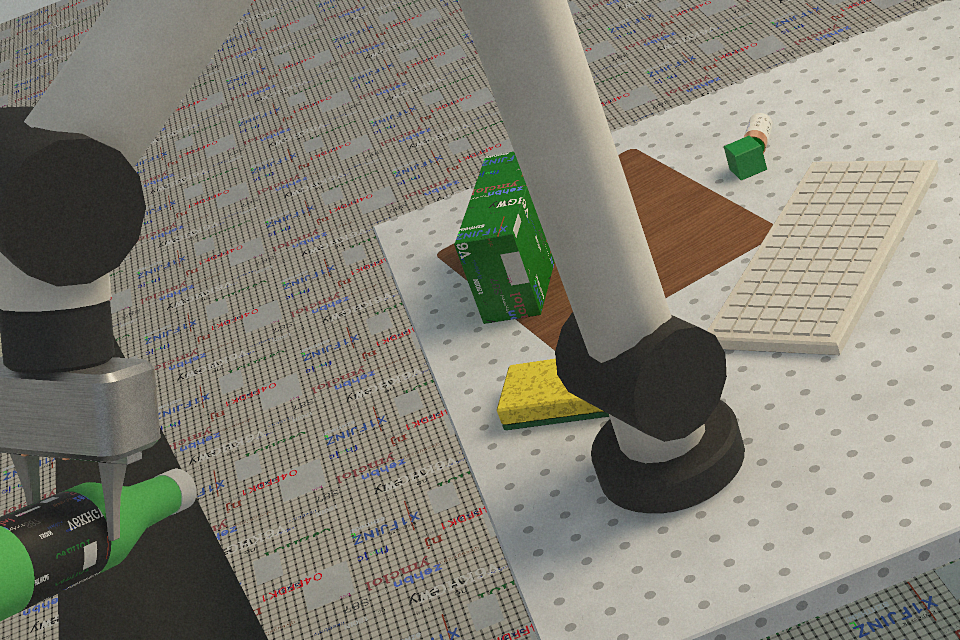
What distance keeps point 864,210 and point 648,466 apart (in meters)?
0.41

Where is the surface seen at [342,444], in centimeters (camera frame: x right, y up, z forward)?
(-25.6, -23.2, 322.6)

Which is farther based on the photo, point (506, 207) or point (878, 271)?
point (506, 207)

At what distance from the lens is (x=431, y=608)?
2762 millimetres

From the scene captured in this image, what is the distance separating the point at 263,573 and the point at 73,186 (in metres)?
1.98

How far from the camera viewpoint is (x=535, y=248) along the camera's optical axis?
1721 millimetres

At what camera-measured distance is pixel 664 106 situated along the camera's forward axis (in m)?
3.96

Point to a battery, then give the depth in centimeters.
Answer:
(759,129), 183.1 centimeters

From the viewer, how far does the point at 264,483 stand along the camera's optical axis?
3.20 meters

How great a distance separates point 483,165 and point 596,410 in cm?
37.0

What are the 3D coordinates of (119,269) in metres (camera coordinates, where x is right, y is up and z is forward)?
(-0.861, 0.121, 4.135)

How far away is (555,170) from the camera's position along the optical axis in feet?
4.12

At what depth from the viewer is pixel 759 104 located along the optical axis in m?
1.93

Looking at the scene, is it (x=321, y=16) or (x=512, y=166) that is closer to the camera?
(x=512, y=166)

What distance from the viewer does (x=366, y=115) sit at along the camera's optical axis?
4436mm

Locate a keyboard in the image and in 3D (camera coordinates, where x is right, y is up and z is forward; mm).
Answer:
(823,257), at (319, 58, 1606)

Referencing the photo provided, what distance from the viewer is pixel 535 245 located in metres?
1.72

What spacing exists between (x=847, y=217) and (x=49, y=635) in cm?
186.8
